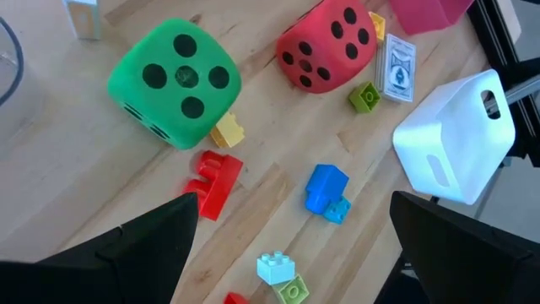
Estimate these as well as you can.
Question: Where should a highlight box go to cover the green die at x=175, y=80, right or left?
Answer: left

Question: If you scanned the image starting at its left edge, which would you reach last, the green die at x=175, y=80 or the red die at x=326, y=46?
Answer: the red die

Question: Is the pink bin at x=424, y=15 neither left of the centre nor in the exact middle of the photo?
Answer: yes

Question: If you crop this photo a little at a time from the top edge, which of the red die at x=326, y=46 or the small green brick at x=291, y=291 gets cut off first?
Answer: the red die

